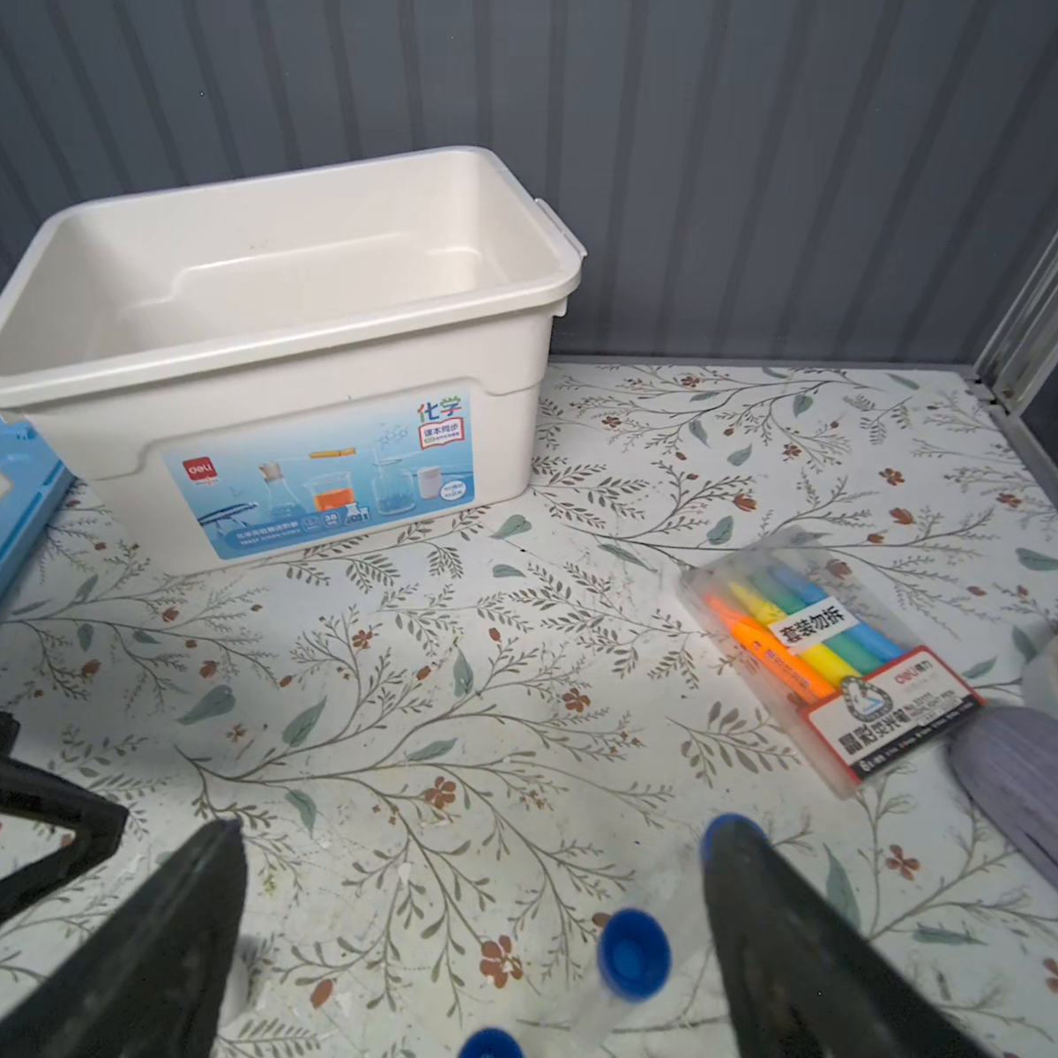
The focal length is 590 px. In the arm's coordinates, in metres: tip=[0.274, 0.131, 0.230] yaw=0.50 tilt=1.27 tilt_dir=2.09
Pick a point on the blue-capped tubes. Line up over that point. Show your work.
Blue-capped tubes: at (631, 954)
Where the gripper would land: (501, 1050)
Offset right in the picture ≈ 0.032 m
Offset up in the picture ≈ -0.002 m
Picture right, in the arm's axes = (cos(yaw), sin(yaw)) = (cos(0.50), sin(0.50)) = (0.878, 0.479)
Picture up, in the arm's axes = (-sin(yaw), cos(yaw)) = (-0.479, 0.878)
Move = offset right × picture right + offset up × picture up = 0.032 × (0.878, 0.479) + (-0.002) × (-0.479, 0.878) = (0.029, 0.014) m
Goal = tip + move = (0.274, 0.131) + (0.029, 0.014) = (0.303, 0.145) m
Distance to move = √(0.029² + 0.014²) = 0.032 m
Lined up before the move (within 0.02 m)? 0.032 ≥ 0.02, so no
